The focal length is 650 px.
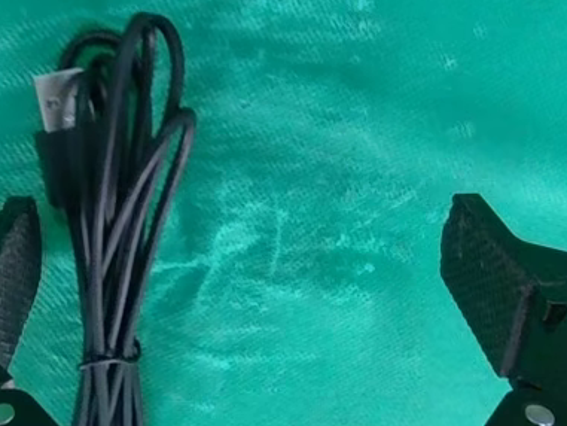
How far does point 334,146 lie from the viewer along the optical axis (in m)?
0.170

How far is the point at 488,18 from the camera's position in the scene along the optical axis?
0.173m

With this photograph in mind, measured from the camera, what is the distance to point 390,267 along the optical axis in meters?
0.185

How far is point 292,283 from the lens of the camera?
0.580 ft

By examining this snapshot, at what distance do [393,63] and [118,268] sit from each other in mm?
86

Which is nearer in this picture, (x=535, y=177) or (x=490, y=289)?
(x=490, y=289)

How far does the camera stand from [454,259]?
5.99 inches

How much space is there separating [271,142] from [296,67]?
0.064 ft

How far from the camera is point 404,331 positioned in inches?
7.56

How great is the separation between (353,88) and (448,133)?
0.031 m

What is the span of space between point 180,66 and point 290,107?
3.1 centimetres

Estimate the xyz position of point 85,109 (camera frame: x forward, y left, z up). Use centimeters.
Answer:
(14.2, 4.5, 2.3)

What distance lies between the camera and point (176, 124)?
0.148 m

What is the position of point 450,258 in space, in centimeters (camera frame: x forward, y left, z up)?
(15.4, -3.7, -1.0)

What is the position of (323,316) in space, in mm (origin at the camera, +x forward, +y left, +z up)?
(183, -10, -28)

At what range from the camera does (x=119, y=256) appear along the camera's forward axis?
0.151 m

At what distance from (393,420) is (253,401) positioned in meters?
0.045

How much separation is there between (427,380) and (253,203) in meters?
0.079

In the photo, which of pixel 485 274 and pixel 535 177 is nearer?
pixel 485 274

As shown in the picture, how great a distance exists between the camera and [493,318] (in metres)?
0.135

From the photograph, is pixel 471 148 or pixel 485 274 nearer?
pixel 485 274
